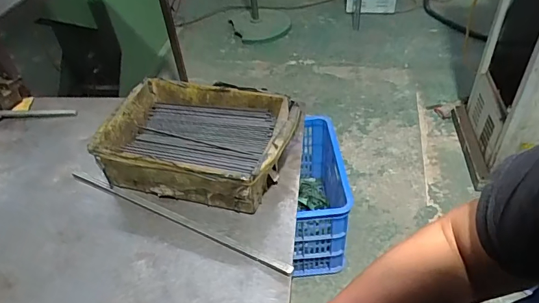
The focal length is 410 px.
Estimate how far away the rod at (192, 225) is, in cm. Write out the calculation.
Endpoints: (73, 171), (292, 272)
True span ≈ 32.1 cm
Span in the image = √((292 - 73)² + (272 - 171)²) = 241 px
Depth = focal length · true span / span in the image = 410 · 32.1 / 241 = 54.6 cm
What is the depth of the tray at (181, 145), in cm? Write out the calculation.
Endpoints: (99, 128), (282, 165)
True span ≈ 27.5 cm
Span in the image = √((282 - 99)² + (165 - 128)²) = 187 px
Depth = focal length · true span / span in the image = 410 · 27.5 / 187 = 60.3 cm
